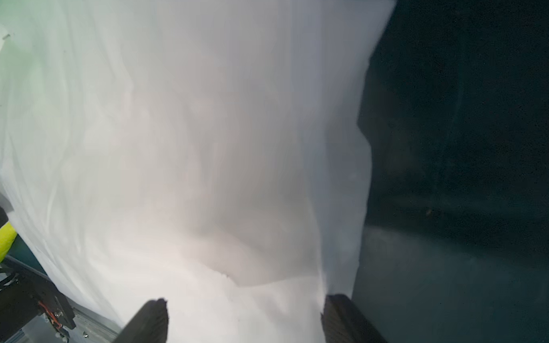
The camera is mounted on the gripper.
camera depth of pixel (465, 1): 82 millimeters.
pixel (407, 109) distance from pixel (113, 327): 354 millimeters.
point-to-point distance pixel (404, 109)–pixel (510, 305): 77 millimeters.
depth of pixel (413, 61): 92 millimeters.
